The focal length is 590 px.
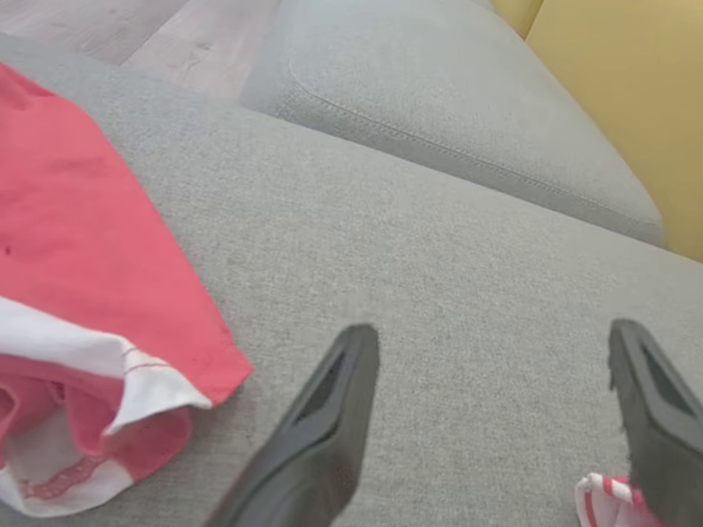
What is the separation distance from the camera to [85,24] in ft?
4.67

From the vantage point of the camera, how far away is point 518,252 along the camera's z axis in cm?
38.5

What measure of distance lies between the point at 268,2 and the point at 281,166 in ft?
6.26

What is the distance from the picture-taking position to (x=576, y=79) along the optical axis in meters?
1.21

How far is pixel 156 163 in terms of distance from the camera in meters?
0.34

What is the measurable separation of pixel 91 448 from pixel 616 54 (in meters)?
1.17

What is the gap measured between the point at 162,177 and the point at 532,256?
0.23m

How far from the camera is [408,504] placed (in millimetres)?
209

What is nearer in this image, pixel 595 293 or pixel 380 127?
pixel 595 293

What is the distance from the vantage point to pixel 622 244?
0.47 meters

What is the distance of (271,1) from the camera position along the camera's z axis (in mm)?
2133

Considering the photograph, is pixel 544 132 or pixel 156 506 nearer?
pixel 156 506

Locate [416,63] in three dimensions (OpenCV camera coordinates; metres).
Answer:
(0.084, -0.254, 0.756)

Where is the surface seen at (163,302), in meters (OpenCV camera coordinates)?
(-0.064, 0.014, 0.226)

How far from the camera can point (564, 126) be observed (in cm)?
80.2

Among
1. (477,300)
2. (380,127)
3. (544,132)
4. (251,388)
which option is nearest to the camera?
(251,388)

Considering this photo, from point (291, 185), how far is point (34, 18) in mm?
1239
